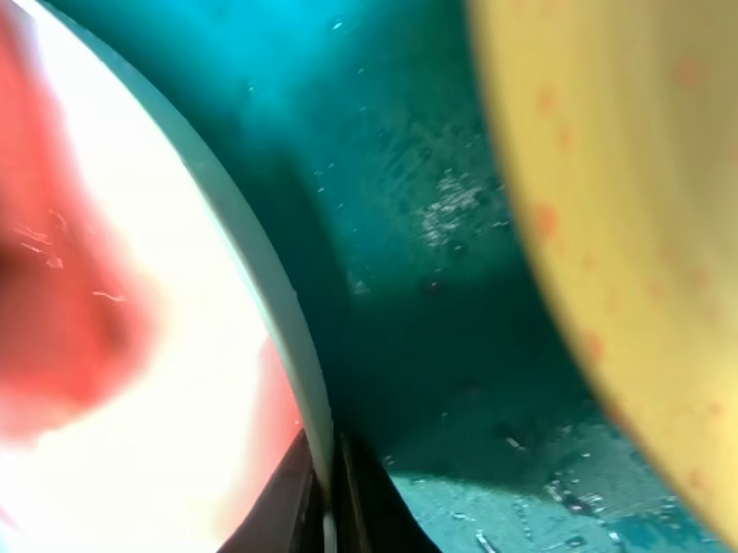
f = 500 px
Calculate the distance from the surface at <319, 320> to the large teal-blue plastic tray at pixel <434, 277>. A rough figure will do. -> 2 centimetres
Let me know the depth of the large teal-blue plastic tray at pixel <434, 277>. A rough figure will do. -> 8 centimetres
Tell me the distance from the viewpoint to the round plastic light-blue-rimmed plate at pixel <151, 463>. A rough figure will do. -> 11 centimetres
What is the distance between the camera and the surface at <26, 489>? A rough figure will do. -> 13 centimetres
